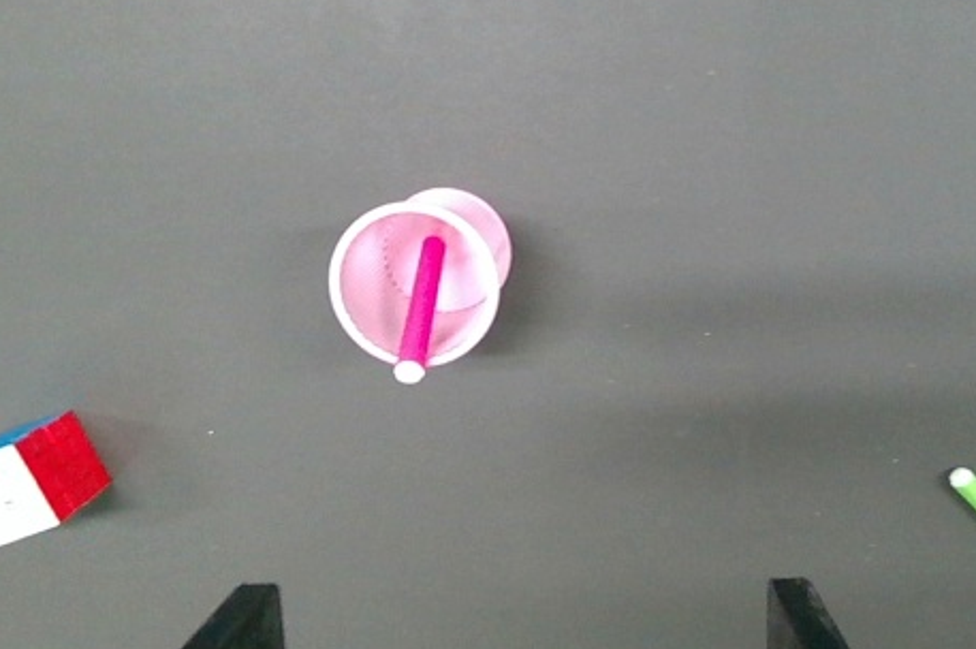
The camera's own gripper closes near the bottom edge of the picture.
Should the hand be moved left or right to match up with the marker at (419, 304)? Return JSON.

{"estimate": "left"}

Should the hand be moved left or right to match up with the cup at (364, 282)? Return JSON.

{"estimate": "left"}

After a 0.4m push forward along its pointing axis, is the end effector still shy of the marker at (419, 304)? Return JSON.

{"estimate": false}

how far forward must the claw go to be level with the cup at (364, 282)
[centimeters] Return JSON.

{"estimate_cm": 32.0}

